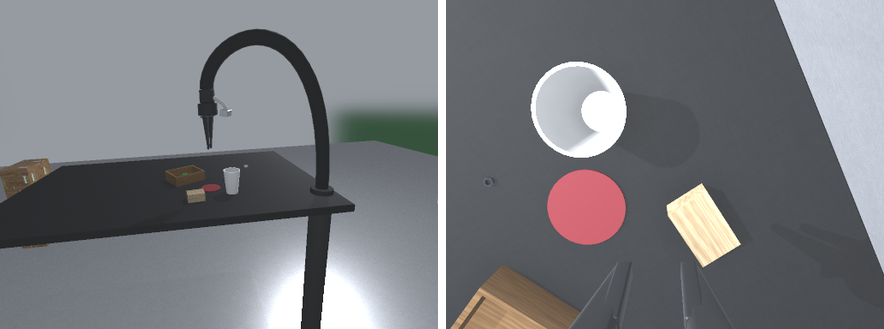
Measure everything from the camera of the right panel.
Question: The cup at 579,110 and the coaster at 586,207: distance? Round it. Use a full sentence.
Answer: The real-world distance between the cup at 579,110 and the coaster at 586,207 is approximately 11 cm.

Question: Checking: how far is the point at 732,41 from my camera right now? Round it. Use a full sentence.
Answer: The distance between the camera and the point at 732,41 comes out to 31 cm.

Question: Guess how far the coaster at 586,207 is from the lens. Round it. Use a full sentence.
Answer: From the viewpoint of this photo, the coaster at 586,207 is 33 cm away.

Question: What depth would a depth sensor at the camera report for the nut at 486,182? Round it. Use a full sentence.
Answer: In this image, the depth of the nut at 486,182 is roughly 32 cm.

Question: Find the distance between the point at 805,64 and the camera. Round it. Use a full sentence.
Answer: Measured from the camera, the point at 805,64 is 121 cm away.

